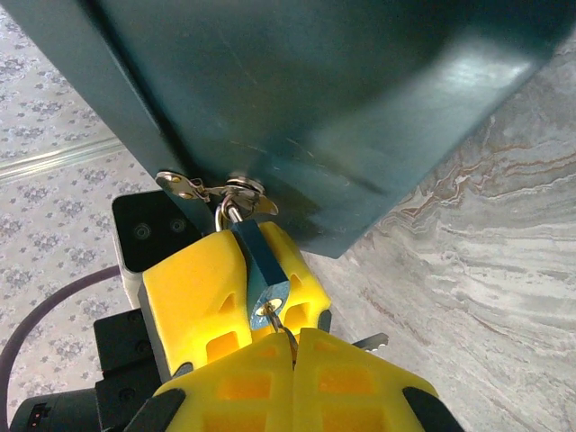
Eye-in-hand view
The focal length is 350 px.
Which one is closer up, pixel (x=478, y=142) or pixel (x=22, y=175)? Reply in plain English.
Pixel (x=478, y=142) is in front.
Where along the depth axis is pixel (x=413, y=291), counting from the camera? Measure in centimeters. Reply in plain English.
Around 27.1 centimetres.
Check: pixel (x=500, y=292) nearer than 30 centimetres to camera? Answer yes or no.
Yes
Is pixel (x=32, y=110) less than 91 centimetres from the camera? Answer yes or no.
Yes
